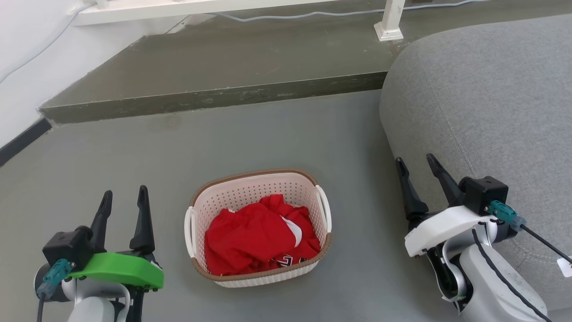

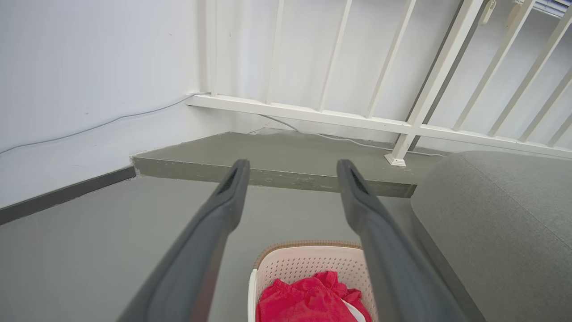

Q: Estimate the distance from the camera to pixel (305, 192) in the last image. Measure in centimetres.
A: The depth is 79.0 cm.
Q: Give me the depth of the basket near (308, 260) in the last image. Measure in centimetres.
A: Around 48.2 cm.
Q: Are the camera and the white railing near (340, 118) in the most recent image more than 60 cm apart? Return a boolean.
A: True
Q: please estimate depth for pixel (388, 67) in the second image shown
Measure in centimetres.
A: 71.7 cm, roughly.
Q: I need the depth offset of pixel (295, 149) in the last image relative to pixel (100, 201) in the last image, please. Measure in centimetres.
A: About 27.6 cm further away.
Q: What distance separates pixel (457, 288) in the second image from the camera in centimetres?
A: Close to 48.9 cm.
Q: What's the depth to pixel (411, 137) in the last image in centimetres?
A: The camera is 86.3 cm from pixel (411, 137) in the last image.
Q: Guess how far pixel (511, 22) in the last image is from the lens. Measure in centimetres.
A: Looks like 71.5 cm.
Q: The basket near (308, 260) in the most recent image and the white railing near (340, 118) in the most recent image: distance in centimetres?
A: It's about 50.5 cm.
